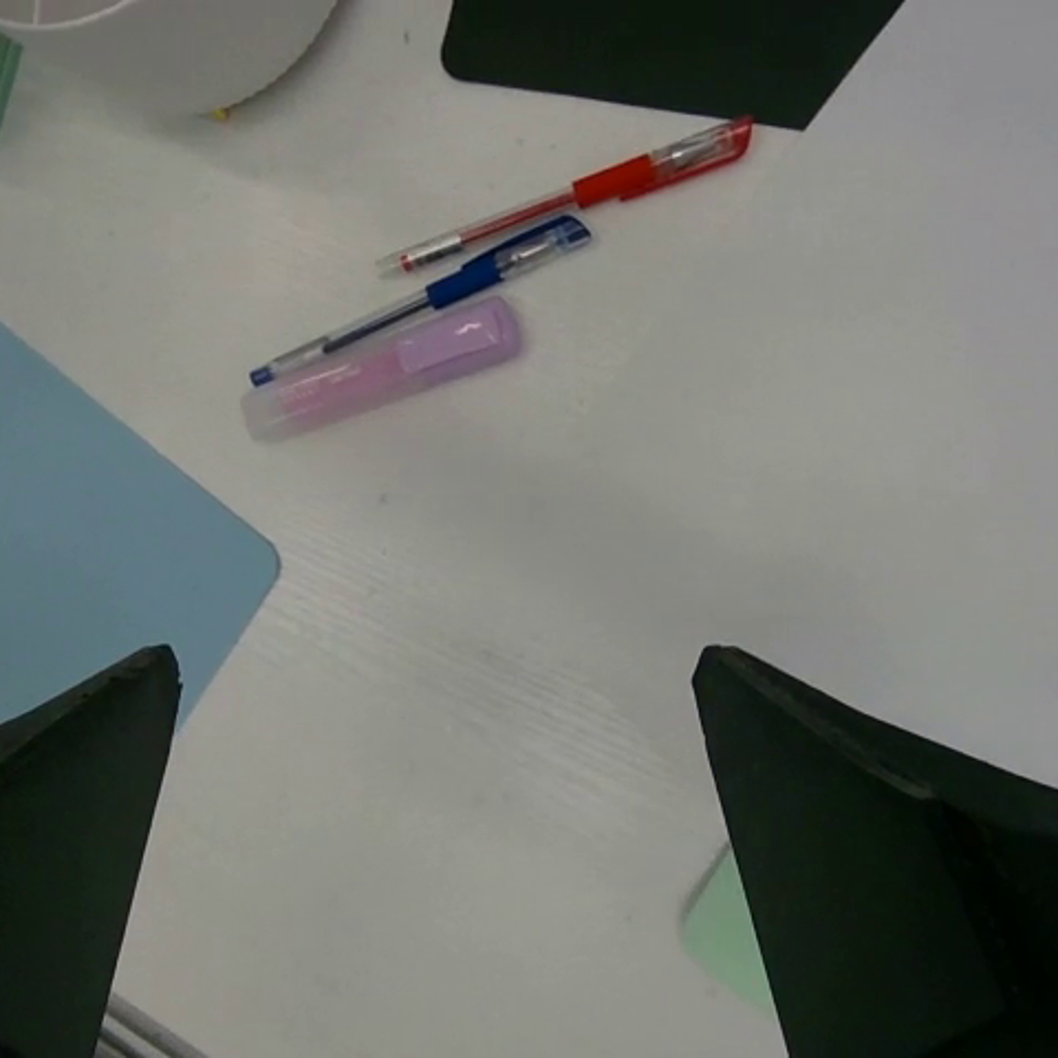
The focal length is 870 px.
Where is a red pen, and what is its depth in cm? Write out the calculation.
Position in the image: (721, 144)
Endpoints: (385, 273), (750, 134)
Apparent span = sqrt((750 - 385)^2 + (273 - 134)^2) = 391 px
Actual span ≈ 14.4 cm
Depth = focal length * actual span / apparent span = 870 * 14.4 / 391 = 32.0 cm
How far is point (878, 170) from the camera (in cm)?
29.7
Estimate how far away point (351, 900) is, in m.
0.367
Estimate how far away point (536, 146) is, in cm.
33.2
